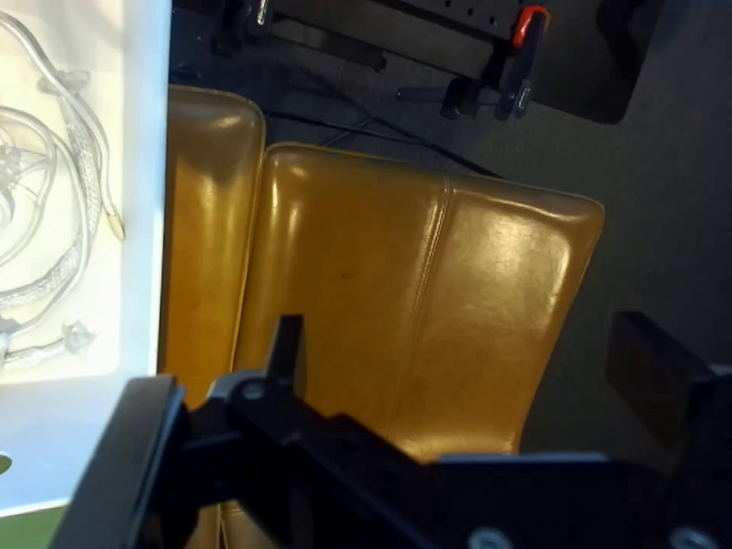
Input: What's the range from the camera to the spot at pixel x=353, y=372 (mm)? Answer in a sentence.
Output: The camera is separated from the spot at pixel x=353, y=372 by 648 mm.
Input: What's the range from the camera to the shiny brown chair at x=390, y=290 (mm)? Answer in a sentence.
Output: The camera is separated from the shiny brown chair at x=390, y=290 by 635 mm.
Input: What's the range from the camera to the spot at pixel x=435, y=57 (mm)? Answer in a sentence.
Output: The camera is separated from the spot at pixel x=435, y=57 by 537 mm.
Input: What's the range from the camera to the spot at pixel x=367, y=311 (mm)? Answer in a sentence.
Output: The camera is separated from the spot at pixel x=367, y=311 by 630 mm.
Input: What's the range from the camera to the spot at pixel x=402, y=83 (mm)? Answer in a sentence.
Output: The camera is separated from the spot at pixel x=402, y=83 by 1290 mm.
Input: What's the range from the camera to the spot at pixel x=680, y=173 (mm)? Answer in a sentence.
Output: The camera is separated from the spot at pixel x=680, y=173 by 1717 mm.
